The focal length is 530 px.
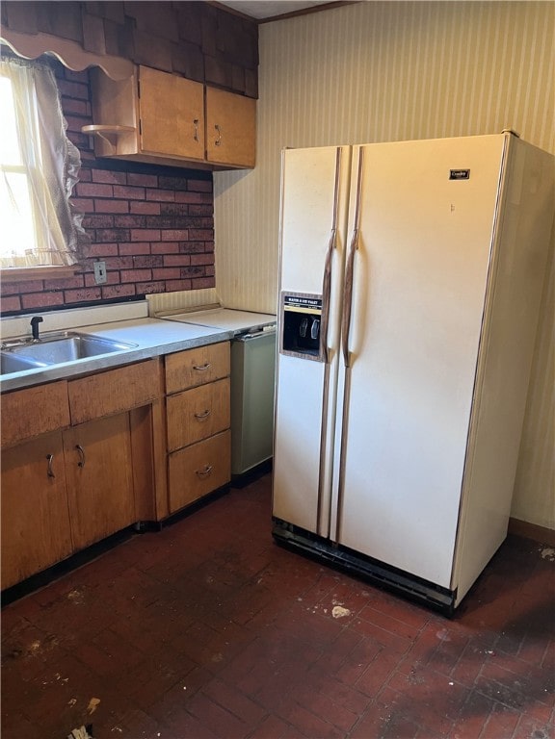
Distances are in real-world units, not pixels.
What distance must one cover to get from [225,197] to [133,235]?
0.72 meters

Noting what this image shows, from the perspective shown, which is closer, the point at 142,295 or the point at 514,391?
the point at 514,391

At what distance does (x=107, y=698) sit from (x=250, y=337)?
1707mm

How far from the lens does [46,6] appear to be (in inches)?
79.3

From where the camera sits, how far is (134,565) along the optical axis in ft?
7.59

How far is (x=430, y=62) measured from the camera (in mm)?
2447

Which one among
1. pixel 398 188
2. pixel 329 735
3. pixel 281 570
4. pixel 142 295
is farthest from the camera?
pixel 142 295

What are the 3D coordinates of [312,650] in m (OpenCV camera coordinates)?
(0.12, 1.00, 1.88)

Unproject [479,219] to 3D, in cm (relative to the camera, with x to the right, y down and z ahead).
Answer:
(65, -48, 171)

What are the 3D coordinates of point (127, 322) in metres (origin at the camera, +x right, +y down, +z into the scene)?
(-0.81, -0.25, 2.85)

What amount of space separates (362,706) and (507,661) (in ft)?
1.85

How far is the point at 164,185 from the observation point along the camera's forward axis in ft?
9.86

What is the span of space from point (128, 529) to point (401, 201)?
75.1 inches

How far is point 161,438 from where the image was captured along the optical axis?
247cm

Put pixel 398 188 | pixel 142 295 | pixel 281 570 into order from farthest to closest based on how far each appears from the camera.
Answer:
pixel 142 295 → pixel 281 570 → pixel 398 188

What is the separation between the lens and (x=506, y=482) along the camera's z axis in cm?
235

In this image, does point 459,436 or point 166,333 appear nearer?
point 459,436

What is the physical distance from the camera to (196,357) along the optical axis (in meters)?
2.55

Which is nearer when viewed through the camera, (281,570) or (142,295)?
(281,570)

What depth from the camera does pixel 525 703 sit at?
1.68 m

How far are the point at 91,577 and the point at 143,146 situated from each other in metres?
1.94

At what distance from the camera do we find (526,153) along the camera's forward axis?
1771mm

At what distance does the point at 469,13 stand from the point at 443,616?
2528 millimetres
